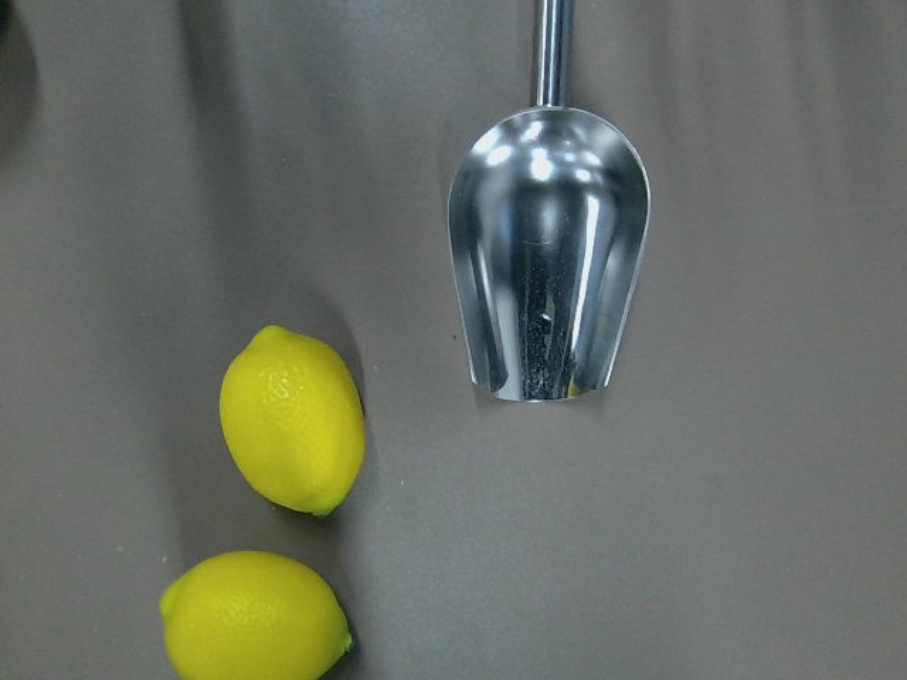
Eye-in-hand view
If an object sitting exactly at the photo's centre swapped places with the lemon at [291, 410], which way would the lemon move, left or right? -> Right
Would you be wrong to say the lemon is in neither the centre nor the right of the picture? -> No
